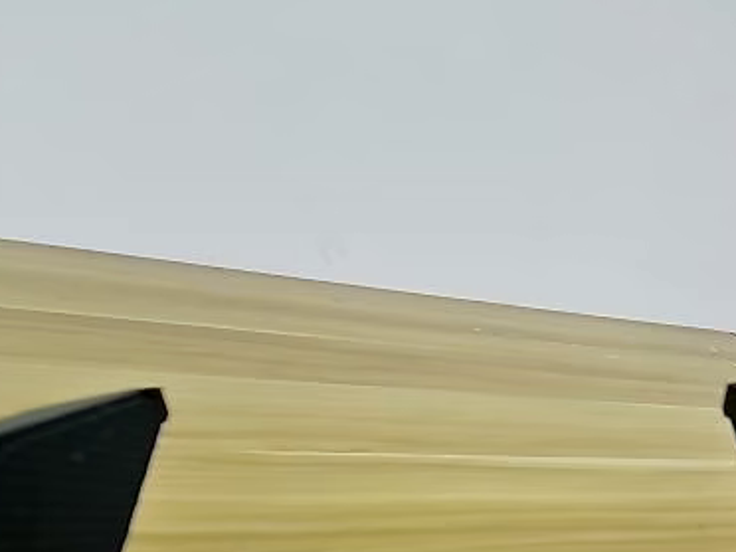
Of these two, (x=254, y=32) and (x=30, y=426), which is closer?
(x=30, y=426)

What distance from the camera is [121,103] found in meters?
0.684

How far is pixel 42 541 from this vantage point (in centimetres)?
6.5

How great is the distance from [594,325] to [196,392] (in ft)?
1.961

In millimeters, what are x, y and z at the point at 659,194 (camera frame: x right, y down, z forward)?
(390, -106, 814)

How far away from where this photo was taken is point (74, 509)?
7.1 centimetres

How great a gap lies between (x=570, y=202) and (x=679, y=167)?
156 millimetres

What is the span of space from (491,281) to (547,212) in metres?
0.112

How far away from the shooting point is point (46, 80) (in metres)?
0.666

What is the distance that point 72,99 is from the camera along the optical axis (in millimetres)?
676

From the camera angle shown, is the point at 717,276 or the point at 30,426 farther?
the point at 717,276

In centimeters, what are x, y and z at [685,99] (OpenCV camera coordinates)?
(40.2, -21.9, 78.8)

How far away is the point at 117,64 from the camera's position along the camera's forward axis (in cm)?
67.3

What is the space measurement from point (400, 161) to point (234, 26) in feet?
0.728

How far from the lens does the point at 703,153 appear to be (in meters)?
0.810

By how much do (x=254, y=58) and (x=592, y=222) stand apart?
0.462 meters

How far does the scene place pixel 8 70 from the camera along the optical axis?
65.8 centimetres

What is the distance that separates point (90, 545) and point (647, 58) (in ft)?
2.759

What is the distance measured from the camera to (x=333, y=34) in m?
0.698

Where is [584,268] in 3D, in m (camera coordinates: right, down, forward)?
(0.297, -0.010, 0.821)
